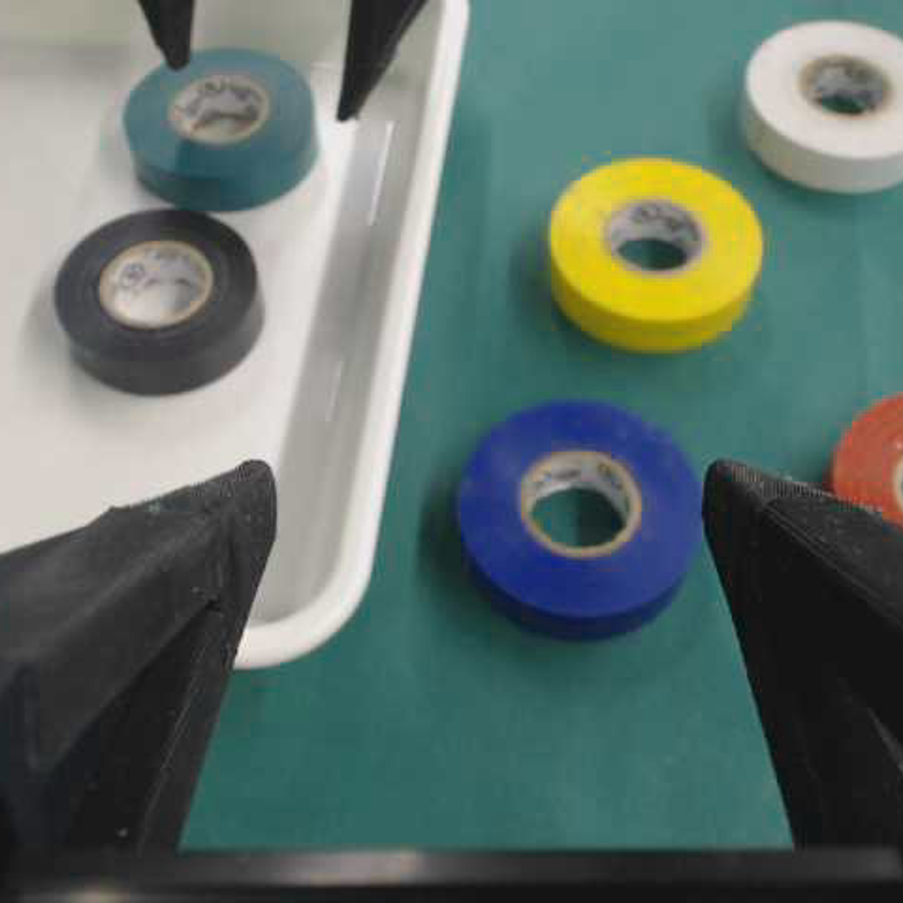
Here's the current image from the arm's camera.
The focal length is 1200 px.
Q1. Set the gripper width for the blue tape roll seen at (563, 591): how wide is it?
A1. 7.3 cm.

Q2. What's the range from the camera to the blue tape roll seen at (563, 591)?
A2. 34.7 cm.

